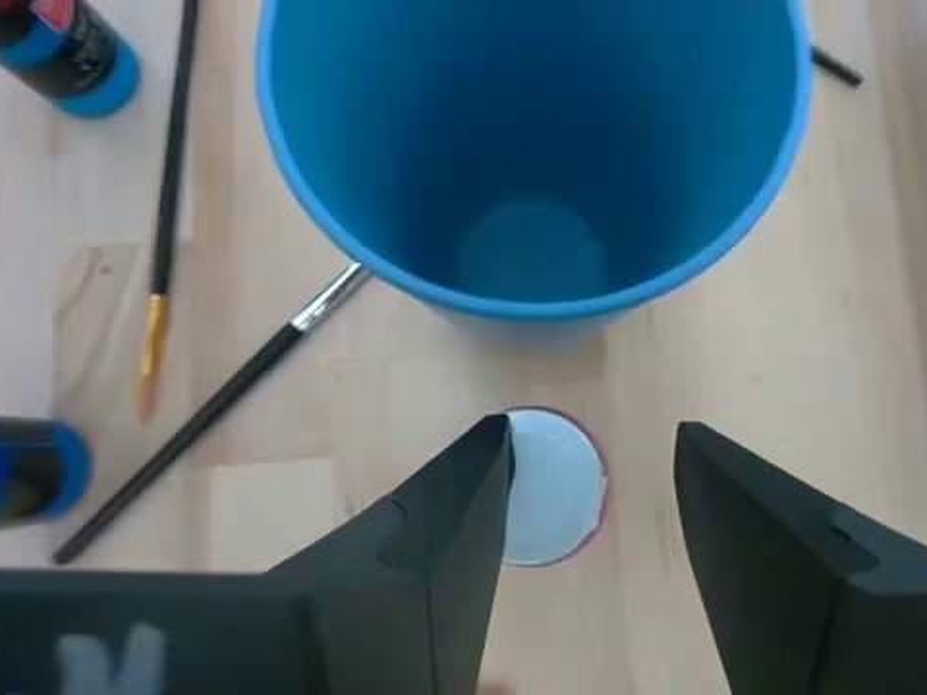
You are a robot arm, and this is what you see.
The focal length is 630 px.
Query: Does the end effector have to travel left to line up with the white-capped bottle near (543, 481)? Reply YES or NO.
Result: YES
